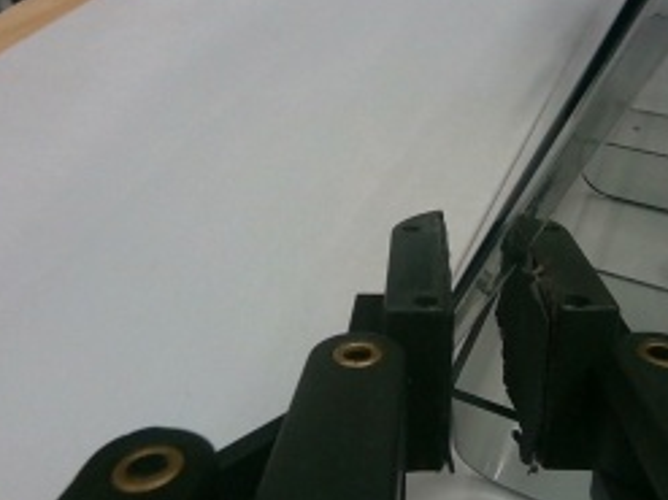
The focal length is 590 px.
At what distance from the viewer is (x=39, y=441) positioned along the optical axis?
0.633 ft

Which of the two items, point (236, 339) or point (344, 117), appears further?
point (344, 117)

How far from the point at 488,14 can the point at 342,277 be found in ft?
0.65

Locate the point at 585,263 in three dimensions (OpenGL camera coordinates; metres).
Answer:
(0.037, -0.002, -0.082)

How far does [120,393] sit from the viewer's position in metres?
0.20

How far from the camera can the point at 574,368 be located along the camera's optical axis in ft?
0.24

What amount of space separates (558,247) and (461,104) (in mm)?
197

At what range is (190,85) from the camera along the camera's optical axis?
319 millimetres

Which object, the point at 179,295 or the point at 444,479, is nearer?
the point at 444,479

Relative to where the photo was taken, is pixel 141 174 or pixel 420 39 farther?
pixel 420 39

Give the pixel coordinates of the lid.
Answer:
[615, 68]

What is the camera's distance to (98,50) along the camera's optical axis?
1.187 ft

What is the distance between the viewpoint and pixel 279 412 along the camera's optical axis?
182 mm

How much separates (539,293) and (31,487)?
0.548ft

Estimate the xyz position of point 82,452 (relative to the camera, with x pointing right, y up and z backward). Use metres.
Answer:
(-0.074, -0.060, -0.187)

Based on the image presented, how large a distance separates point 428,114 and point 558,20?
0.11 meters

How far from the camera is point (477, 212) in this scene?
221 mm

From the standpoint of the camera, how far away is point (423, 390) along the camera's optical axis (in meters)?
0.08
